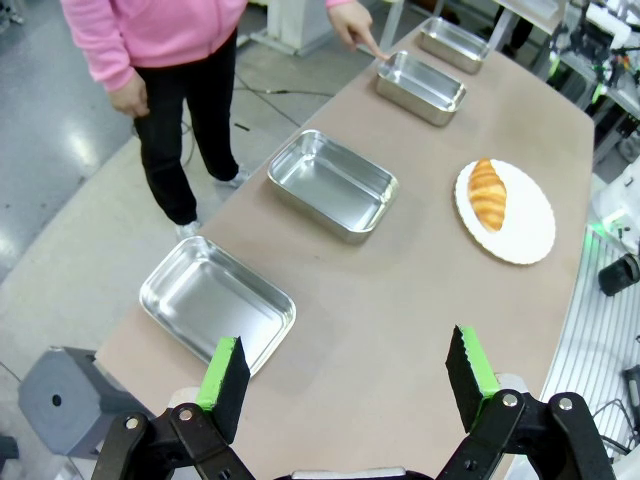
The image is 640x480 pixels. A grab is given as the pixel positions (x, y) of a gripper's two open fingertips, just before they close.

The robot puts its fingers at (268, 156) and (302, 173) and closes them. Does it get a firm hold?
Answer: Yes

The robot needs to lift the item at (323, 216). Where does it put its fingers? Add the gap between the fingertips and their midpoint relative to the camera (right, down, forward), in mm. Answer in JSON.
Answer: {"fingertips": [[371, 203], [390, 220]], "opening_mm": 42, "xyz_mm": [97, -53, 568]}

